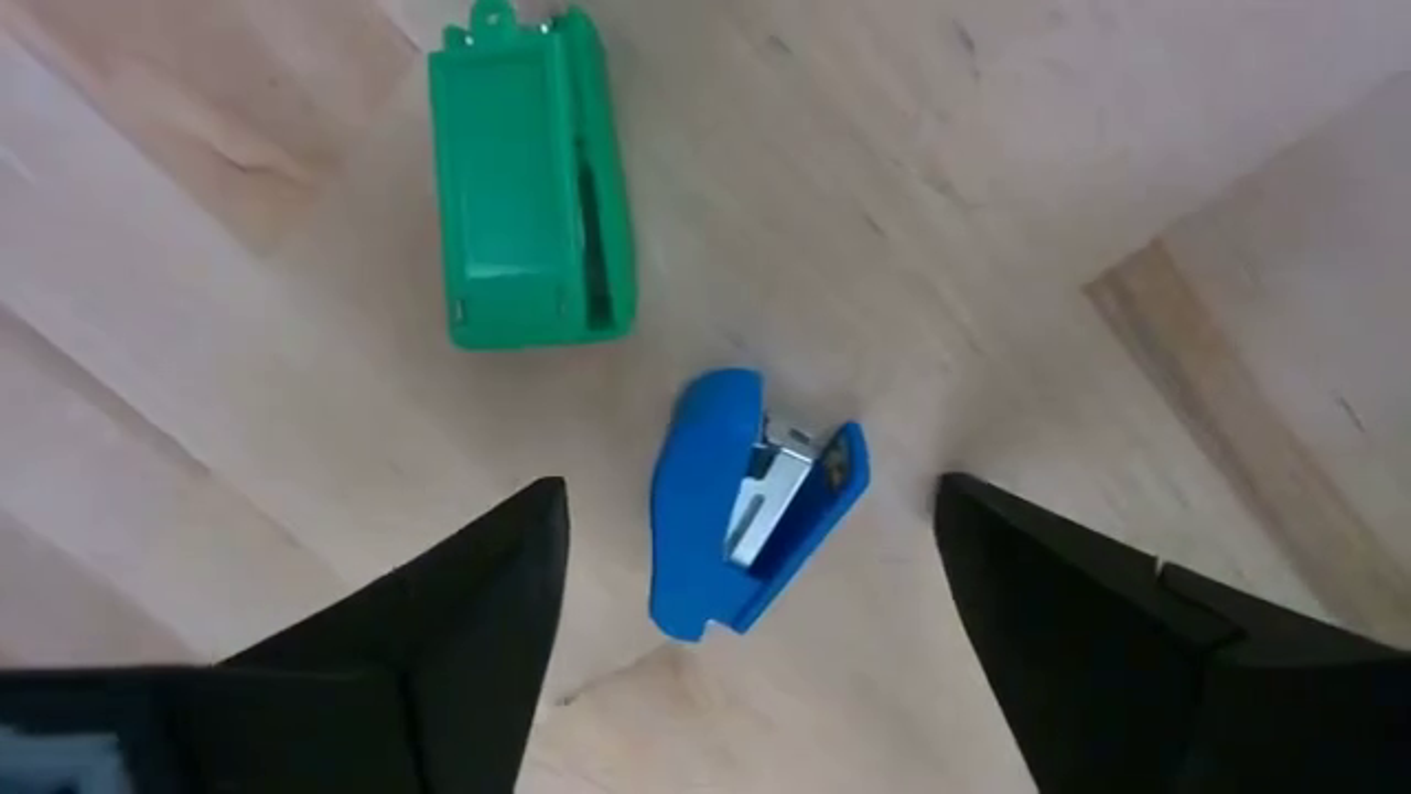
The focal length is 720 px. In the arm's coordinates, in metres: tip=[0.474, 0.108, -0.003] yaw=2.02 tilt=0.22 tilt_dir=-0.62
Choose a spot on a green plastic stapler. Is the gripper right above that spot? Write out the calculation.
Green plastic stapler: pixel (532, 181)
Where the gripper would land: (771, 517)
Error right in the image ≈ -0.025 m
Error up in the image ≈ 0.051 m
Image right, in the arm's axes = (cos(yaw), sin(yaw)) = (cos(2.02), sin(2.02)) = (-0.434, 0.901)
Image up, in the arm's axes = (-sin(yaw), cos(yaw)) = (-0.901, -0.434)
Move = error right · image right + error up · image up = -0.025 · (-0.434, 0.901) + 0.051 · (-0.901, -0.434) = (-0.035, -0.045) m
Target = tip + move = (0.474, 0.108) + (-0.035, -0.045) = (0.439, 0.063) m
Length of the move = √((-0.035)² + (-0.045)²) = 0.057 m
Lined up (within 0.02 m)? 0.057 ≥ 0.02, so no
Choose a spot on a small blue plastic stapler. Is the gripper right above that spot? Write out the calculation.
Small blue plastic stapler: pixel (750, 506)
Where the gripper would land: (771, 517)
Error right in the image ≈ -0.002 m
Error up in the image ≈ 0.008 m
Image right, in the arm's axes = (cos(yaw), sin(yaw)) = (cos(2.02), sin(2.02)) = (-0.434, 0.901)
Image up, in the arm's axes = (-sin(yaw), cos(yaw)) = (-0.901, -0.434)
Move = error right · image right + error up · image up = -0.002 · (-0.434, 0.901) + 0.008 · (-0.901, -0.434) = (-0.006, -0.005) m
Target = tip + move = (0.474, 0.108) + (-0.006, -0.005) = (0.468, 0.103) m
Length of the move = √((-0.006)² + (-0.005)²) = 0.008 m
Lined up (within 0.02 m)? 0.008 < 0.02, so yes
